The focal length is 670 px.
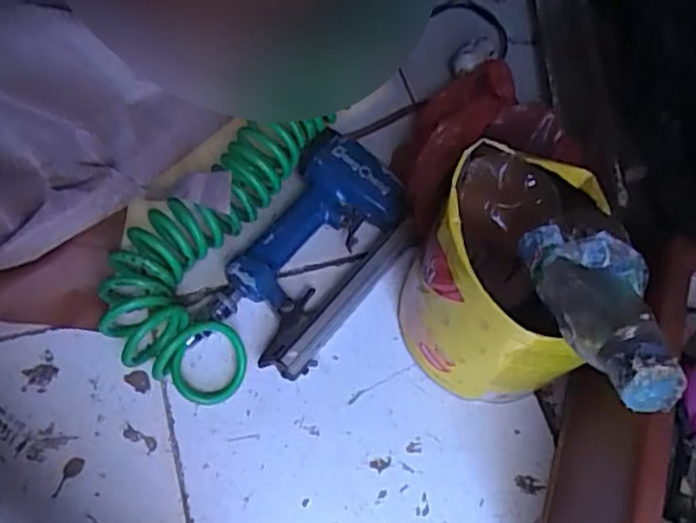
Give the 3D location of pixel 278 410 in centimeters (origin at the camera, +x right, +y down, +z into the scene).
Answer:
(-5.6, 11.9, 53.8)

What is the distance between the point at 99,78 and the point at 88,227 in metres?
0.131

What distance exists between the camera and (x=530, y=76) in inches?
27.97

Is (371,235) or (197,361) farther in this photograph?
(371,235)

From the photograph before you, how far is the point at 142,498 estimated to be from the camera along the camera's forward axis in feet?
1.642

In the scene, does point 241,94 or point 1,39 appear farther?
point 241,94

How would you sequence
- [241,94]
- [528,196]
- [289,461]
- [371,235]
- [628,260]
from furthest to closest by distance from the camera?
[241,94], [371,235], [289,461], [528,196], [628,260]

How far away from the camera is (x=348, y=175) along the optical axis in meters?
0.591

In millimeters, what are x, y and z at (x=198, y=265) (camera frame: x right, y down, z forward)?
(-130, 3, 583)

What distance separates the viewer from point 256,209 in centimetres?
59.6

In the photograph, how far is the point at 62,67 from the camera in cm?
56.3

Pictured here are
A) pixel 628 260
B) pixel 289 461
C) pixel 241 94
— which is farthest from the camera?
pixel 241 94

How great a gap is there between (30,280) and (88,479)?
0.557 ft

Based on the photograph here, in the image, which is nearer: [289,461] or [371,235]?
[289,461]

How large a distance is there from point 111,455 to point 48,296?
143 millimetres

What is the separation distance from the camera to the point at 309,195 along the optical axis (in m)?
0.593

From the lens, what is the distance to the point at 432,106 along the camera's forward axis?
0.642 metres

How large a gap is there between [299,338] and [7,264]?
245mm

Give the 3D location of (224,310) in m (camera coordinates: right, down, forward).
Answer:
(-0.101, 0.040, 0.551)

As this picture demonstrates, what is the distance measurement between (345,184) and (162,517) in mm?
306

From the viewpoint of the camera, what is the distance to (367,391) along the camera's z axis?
21.71 inches

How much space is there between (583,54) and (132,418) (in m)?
0.515

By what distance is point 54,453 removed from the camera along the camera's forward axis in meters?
0.509
